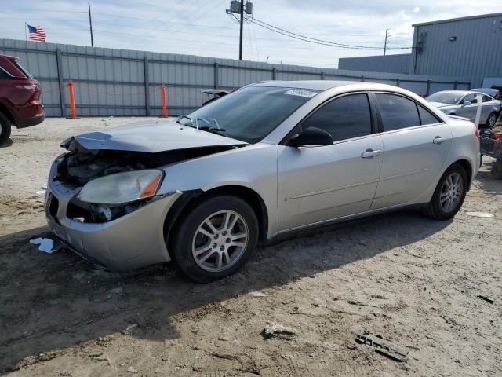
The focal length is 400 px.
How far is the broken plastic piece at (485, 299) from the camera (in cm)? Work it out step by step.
Endpoints: (477, 295), (493, 303)
Actual span ≈ 14.4 cm
Apparent span = √((493 - 477)² + (303 - 295)²) = 18 px
Distance = focal length × actual span / apparent span = 400 × 14.4 / 18 = 320.0 cm
